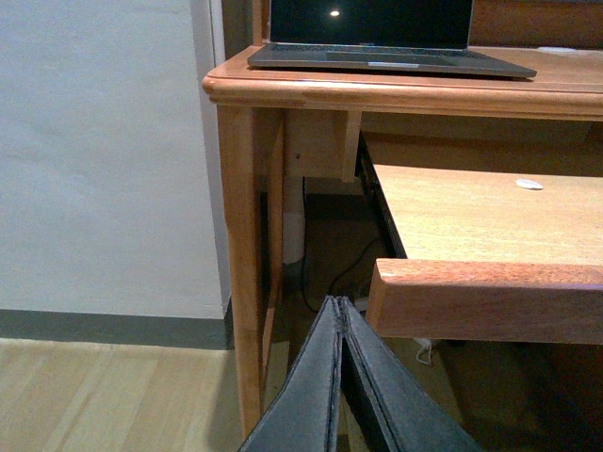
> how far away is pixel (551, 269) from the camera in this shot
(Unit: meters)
About 0.203 m
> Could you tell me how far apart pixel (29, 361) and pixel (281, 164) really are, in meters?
About 0.783 m
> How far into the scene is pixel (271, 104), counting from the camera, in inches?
About 13.8 in
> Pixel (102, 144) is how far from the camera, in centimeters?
About 67.6 cm
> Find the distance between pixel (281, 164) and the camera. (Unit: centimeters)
About 88.8 cm
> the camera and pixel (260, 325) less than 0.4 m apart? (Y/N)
N
